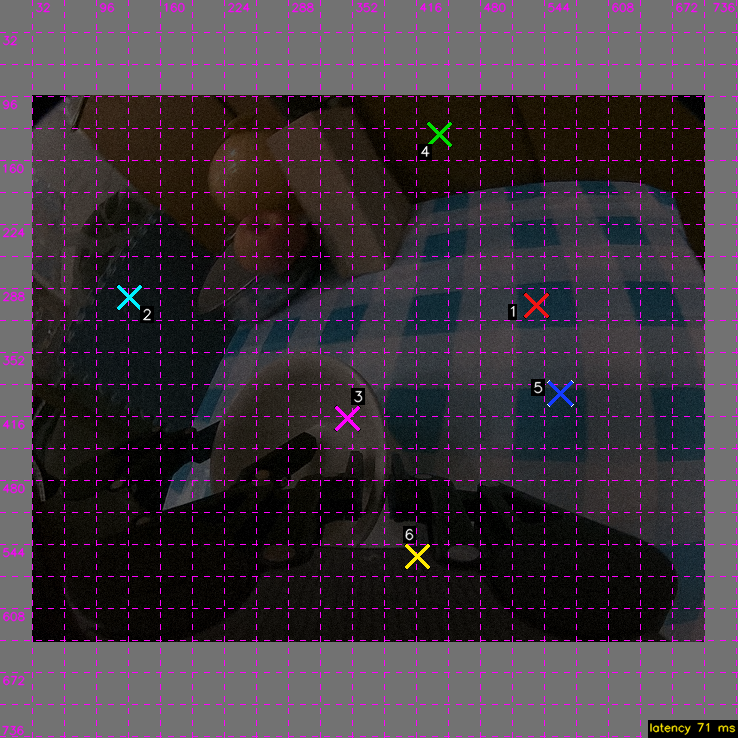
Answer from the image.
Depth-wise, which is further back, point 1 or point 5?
point 1
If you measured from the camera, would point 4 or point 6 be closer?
point 6
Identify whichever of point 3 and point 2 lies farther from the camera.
point 2
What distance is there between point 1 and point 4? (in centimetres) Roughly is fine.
29 cm
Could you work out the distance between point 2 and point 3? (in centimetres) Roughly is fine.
77 cm
